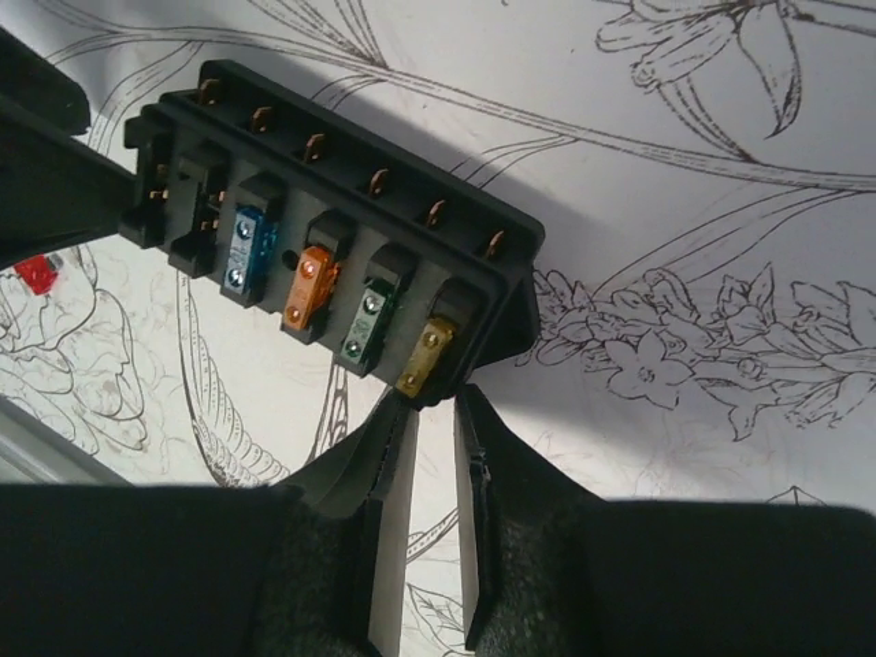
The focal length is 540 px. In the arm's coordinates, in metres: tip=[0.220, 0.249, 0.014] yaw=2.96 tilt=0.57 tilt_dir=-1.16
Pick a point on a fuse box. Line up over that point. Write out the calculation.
Fuse box: at (385, 260)
Spot straight below the gripper: (435, 379)
Gap right in the image ≈ 0.002 m
Gap up in the image ≈ 0.045 m
Image right, in the arm's axes = (cos(yaw), sin(yaw)) = (cos(2.96), sin(2.96)) = (-0.984, 0.181)
Image up, in the arm's axes = (-sin(yaw), cos(yaw)) = (-0.181, -0.984)
Move = gap right × image right + gap up × image up = 0.002 × (-0.984, 0.181) + 0.045 × (-0.181, -0.984) = (-0.010, -0.044) m
New position = tip + move = (0.220, 0.249) + (-0.010, -0.044) = (0.210, 0.205) m
Length of the move = √((-0.010)² + (-0.044)²) = 0.045 m
Already lined up (within 0.02 m)? 0.045 ≥ 0.02, so no
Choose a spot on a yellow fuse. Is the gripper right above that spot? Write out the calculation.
Yellow fuse: at (435, 336)
Spot straight below the gripper: (435, 379)
Gap right in the image ≈ 0.013 m
Gap up in the image ≈ 0.030 m
Image right, in the arm's axes = (cos(yaw), sin(yaw)) = (cos(2.96), sin(2.96)) = (-0.984, 0.181)
Image up, in the arm's axes = (-sin(yaw), cos(yaw)) = (-0.181, -0.984)
Move = gap right × image right + gap up × image up = 0.013 × (-0.984, 0.181) + 0.030 × (-0.181, -0.984) = (-0.018, -0.027) m
New position = tip + move = (0.220, 0.249) + (-0.018, -0.027) = (0.202, 0.222) m
Length of the move = √((-0.018)² + (-0.027)²) = 0.032 m
Lined up (within 0.02 m)? 0.032 ≥ 0.02, so no
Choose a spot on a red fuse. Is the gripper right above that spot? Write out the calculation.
Red fuse: at (37, 270)
Spot straight below the gripper: (435, 379)
Gap right in the image ≈ -0.160 m
Gap up in the image ≈ 0.017 m
Image right, in the arm's axes = (cos(yaw), sin(yaw)) = (cos(2.96), sin(2.96)) = (-0.984, 0.181)
Image up, in the arm's axes = (-sin(yaw), cos(yaw)) = (-0.181, -0.984)
Move = gap right × image right + gap up × image up = -0.160 × (-0.984, 0.181) + 0.017 × (-0.181, -0.984) = (0.154, -0.046) m
New position = tip + move = (0.220, 0.249) + (0.154, -0.046) = (0.374, 0.203) m
Length of the move = √(0.154² + (-0.046)²) = 0.161 m
Lined up (within 0.02 m)? 0.161 ≥ 0.02, so no
